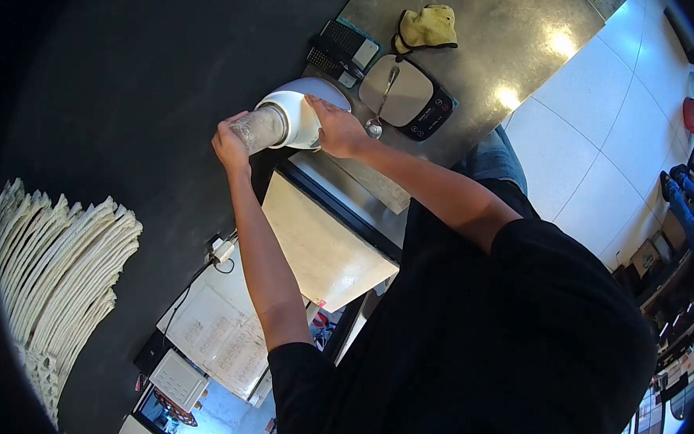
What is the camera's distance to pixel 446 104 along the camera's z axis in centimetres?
46.0

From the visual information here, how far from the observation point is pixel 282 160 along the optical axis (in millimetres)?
734

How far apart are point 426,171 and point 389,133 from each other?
0.26m

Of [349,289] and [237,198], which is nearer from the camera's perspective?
[237,198]

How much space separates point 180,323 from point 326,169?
84.8 centimetres

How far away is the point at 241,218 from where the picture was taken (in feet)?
1.23

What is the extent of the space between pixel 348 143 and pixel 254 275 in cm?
26.5

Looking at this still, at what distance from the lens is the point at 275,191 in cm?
75.1

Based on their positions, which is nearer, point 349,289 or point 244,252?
point 244,252

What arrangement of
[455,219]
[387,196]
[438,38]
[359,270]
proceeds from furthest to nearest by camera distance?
[359,270], [387,196], [438,38], [455,219]

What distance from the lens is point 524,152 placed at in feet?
3.22

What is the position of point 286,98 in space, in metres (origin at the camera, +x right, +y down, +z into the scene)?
(-0.131, -0.248, 0.456)

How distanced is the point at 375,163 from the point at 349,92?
271mm

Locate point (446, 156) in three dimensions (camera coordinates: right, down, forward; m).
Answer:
(0.239, -0.149, 0.543)

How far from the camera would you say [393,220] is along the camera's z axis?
31.19 inches

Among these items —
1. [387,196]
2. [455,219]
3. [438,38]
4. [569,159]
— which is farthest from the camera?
[569,159]

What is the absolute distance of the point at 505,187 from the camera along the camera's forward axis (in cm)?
39.3

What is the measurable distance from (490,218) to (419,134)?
328mm

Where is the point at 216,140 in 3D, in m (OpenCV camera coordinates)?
(-0.242, -0.141, 0.385)

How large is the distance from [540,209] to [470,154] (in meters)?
1.00

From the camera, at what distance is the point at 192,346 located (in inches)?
28.53

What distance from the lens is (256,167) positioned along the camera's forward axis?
2.794 ft

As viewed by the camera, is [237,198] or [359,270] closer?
[237,198]
